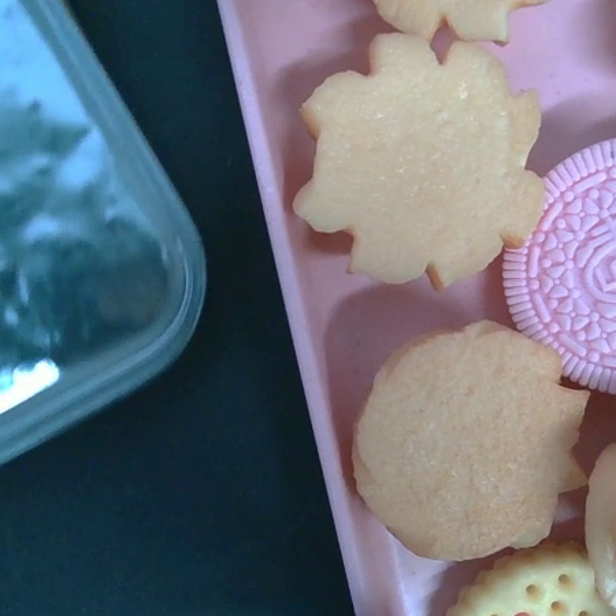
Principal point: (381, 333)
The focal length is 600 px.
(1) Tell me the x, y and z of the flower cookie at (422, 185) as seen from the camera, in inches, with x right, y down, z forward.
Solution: (0.3, -1.0, 4.1)
